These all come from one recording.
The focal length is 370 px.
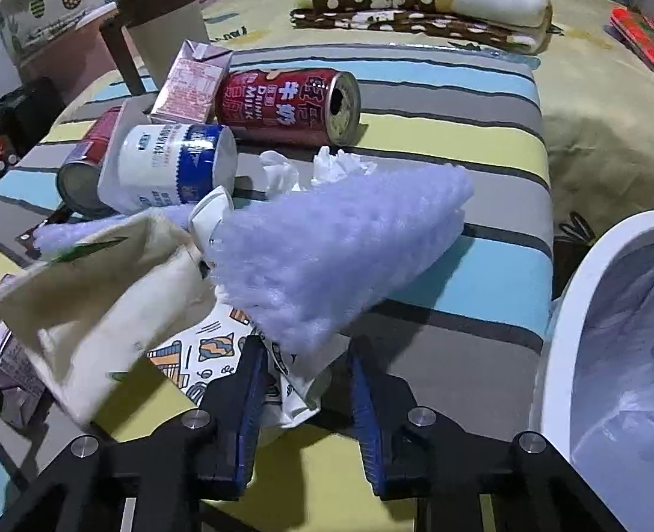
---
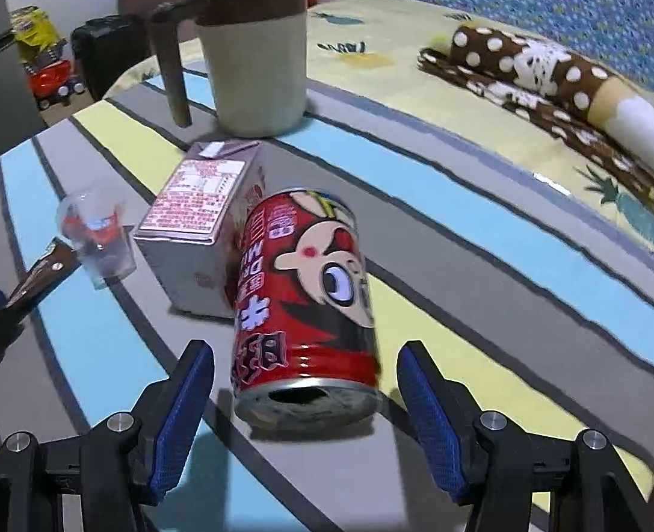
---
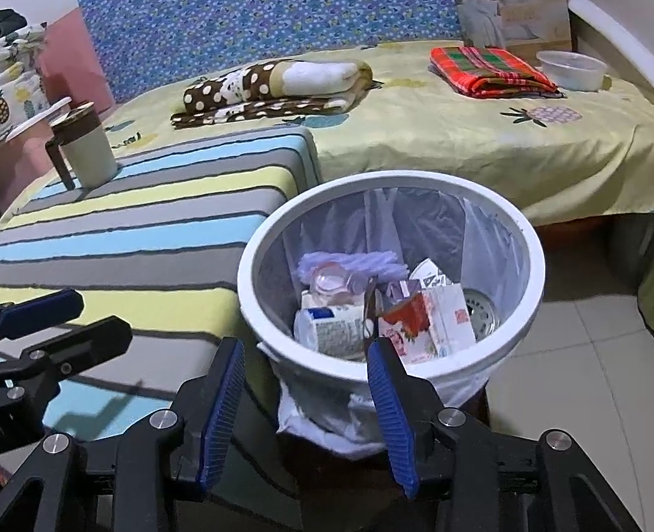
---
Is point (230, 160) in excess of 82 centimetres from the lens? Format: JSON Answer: {"result": false}
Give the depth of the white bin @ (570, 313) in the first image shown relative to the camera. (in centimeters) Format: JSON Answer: {"result_cm": 12.4}
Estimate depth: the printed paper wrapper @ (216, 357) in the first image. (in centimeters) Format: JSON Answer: {"result_cm": 13.0}
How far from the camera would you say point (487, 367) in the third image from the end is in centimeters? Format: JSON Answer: {"result_cm": 12.6}
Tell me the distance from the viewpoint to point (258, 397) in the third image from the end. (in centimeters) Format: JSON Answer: {"result_cm": 9.5}
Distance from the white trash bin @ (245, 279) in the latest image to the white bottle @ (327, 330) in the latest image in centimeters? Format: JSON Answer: {"result_cm": 7.3}
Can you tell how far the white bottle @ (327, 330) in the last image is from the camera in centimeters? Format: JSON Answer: {"result_cm": 28.0}
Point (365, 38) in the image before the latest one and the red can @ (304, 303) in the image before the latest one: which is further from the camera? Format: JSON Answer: {"result": "point (365, 38) in the image before the latest one"}
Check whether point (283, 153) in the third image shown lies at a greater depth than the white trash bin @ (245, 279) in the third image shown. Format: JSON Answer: {"result": true}
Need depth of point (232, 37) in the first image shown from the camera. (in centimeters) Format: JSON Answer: {"result_cm": 70.4}
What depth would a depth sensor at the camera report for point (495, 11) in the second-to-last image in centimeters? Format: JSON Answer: {"result_cm": 90.2}
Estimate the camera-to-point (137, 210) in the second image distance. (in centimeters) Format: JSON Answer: {"result_cm": 21.9}
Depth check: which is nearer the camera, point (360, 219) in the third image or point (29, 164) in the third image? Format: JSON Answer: {"result": "point (360, 219) in the third image"}
